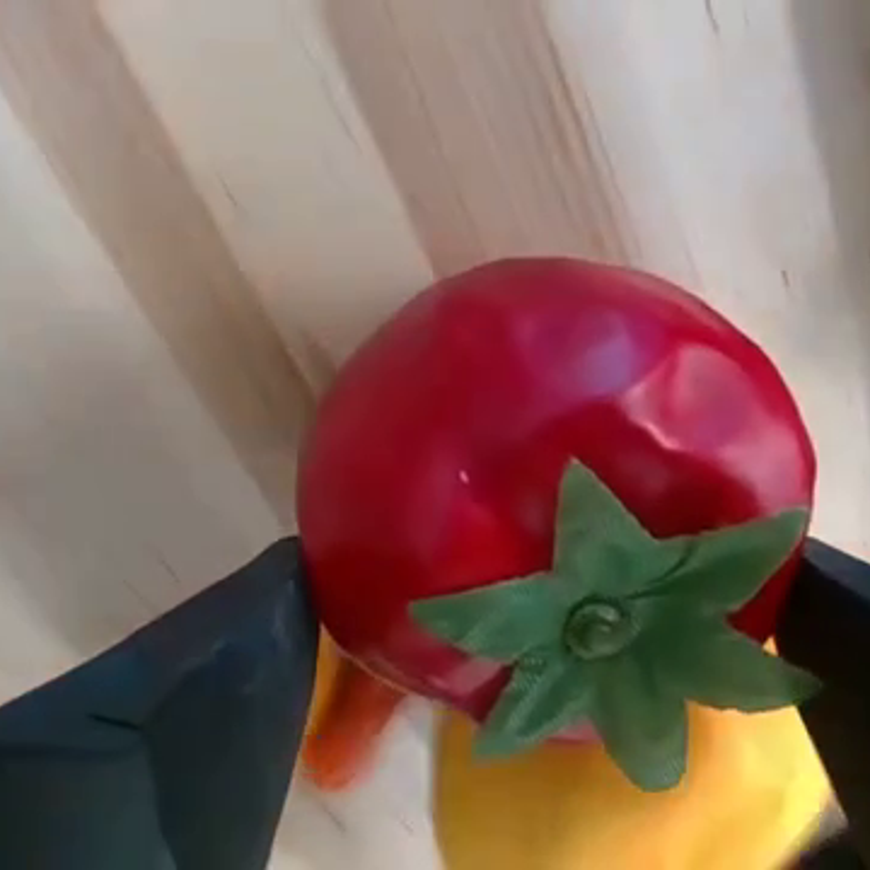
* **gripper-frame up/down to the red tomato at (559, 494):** up: 0.9 inches
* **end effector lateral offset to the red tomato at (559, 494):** left: 0.1 inches
